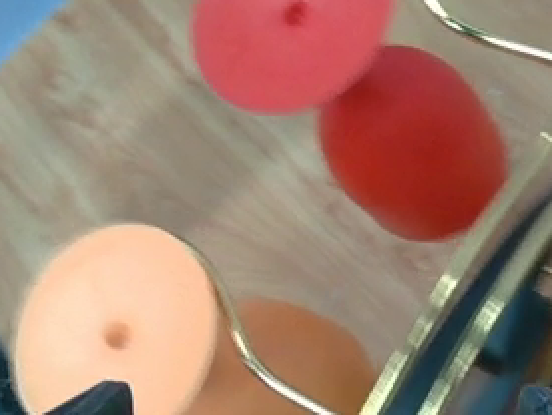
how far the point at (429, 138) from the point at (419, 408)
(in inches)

6.5 inches

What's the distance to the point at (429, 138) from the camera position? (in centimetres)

33.1 centimetres

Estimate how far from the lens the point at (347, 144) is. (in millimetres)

338 millimetres

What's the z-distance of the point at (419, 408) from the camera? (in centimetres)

18.9 centimetres

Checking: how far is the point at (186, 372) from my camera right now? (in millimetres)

238 millimetres

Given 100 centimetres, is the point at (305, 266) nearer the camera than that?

yes

